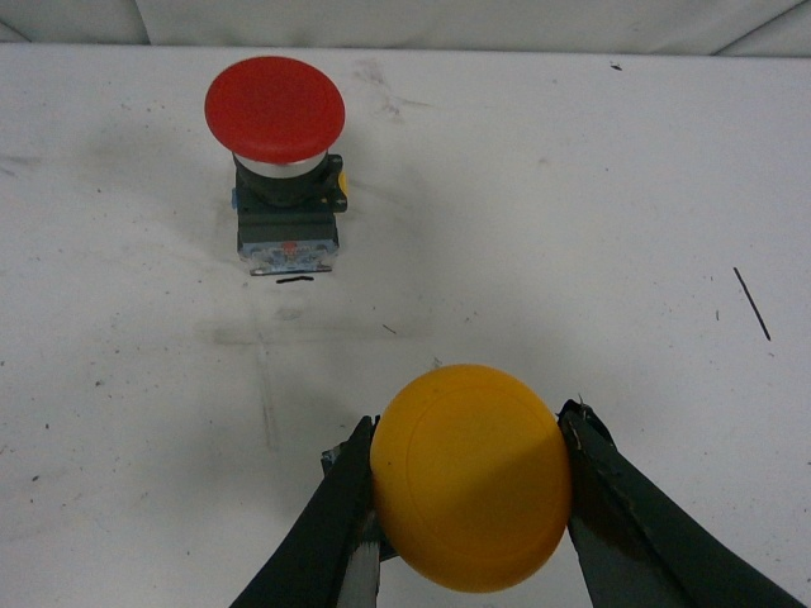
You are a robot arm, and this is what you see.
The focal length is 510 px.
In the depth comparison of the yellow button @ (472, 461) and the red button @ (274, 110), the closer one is the yellow button.
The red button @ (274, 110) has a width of 3.8cm.
